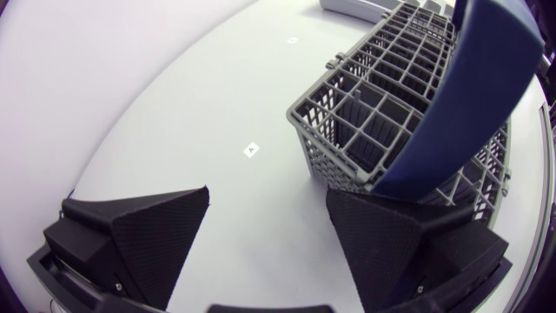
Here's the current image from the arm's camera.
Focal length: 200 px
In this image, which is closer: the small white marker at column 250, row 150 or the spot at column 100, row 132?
The small white marker at column 250, row 150
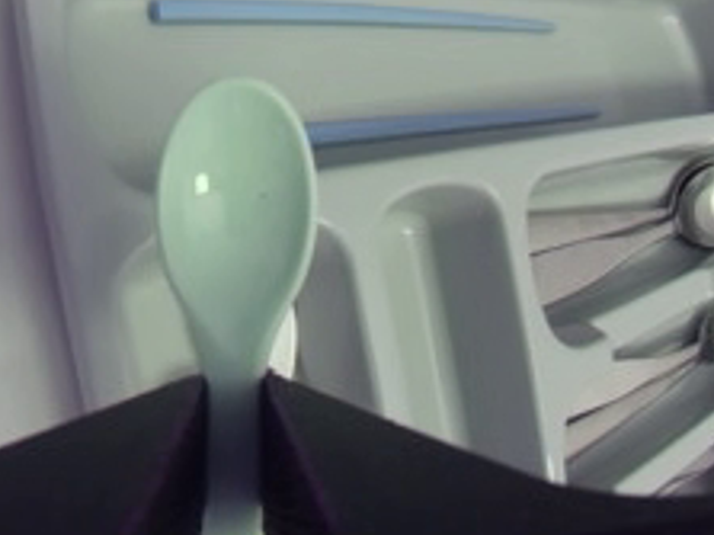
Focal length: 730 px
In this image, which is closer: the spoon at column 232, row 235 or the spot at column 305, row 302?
The spoon at column 232, row 235
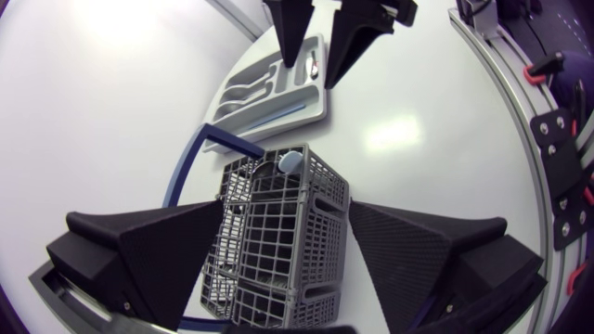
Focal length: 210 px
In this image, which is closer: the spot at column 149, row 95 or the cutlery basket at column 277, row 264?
The cutlery basket at column 277, row 264
